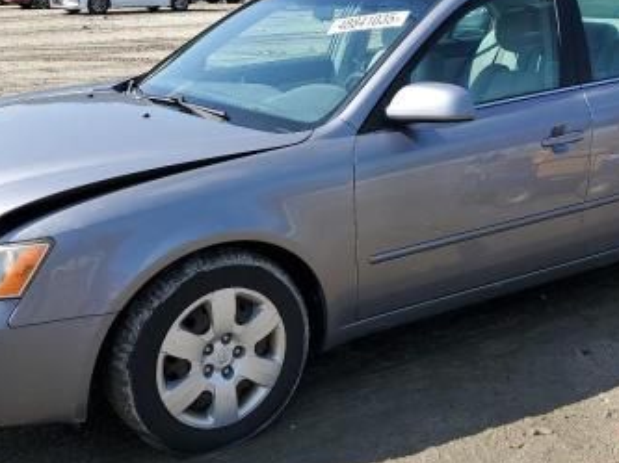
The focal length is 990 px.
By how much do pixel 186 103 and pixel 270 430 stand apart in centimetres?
137

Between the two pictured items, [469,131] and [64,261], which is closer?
[64,261]

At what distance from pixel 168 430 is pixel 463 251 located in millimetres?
1401

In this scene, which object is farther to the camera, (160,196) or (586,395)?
(586,395)

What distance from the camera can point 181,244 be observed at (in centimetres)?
320

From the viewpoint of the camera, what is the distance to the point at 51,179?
3.20 metres

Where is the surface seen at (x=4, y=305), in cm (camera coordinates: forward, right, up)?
(299, -92, -22)

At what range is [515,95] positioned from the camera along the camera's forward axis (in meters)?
4.15

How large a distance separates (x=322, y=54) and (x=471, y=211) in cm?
89

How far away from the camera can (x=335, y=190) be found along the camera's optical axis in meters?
3.56

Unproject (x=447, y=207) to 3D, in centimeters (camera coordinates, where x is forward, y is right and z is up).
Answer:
(386, 54, 10)

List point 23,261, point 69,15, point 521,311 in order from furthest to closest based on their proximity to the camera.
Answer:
point 69,15, point 521,311, point 23,261

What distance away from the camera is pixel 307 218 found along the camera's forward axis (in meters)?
3.50

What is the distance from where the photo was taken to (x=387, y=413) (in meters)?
3.77

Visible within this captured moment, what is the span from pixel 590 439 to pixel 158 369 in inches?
62.6

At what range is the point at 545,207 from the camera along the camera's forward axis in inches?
165

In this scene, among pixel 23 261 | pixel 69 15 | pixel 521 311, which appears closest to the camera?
pixel 23 261

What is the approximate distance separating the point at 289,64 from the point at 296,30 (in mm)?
236

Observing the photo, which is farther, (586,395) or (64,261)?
(586,395)

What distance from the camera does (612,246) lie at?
4579 millimetres

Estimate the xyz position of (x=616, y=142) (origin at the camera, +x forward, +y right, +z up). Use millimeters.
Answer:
(4386, 1370, 399)

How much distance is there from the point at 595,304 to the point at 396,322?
145cm

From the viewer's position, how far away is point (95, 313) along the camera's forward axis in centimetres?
310
